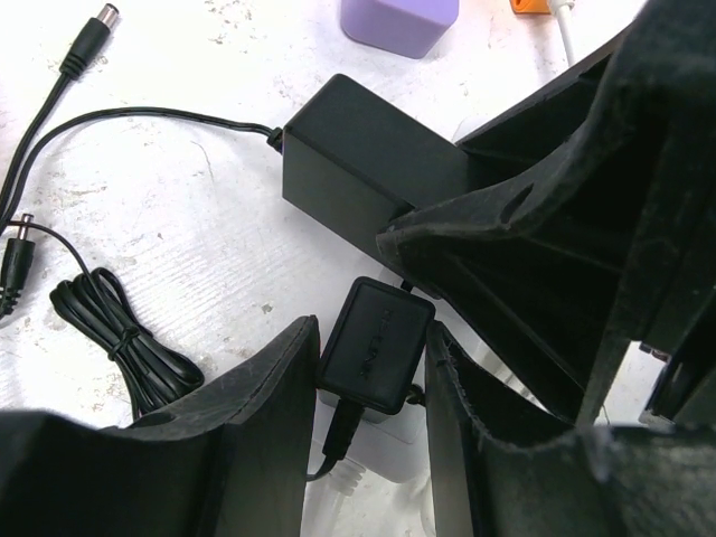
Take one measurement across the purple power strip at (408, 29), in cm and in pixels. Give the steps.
True size: about 5.0 cm
Endpoints: (344, 29), (446, 29)
Size in pixels = 446 - 344 = 102 px
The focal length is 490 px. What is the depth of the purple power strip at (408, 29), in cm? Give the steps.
Distance = focal length * true size / size in pixels = 490 * 5.0 / 102 = 24.0 cm
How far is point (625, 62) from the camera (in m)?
0.046
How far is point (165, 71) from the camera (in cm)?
20.7
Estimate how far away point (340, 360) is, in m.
0.133
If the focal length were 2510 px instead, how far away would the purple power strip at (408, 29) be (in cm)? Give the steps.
Distance = focal length * true size / size in pixels = 2510 * 5.0 / 102 = 123.0 cm
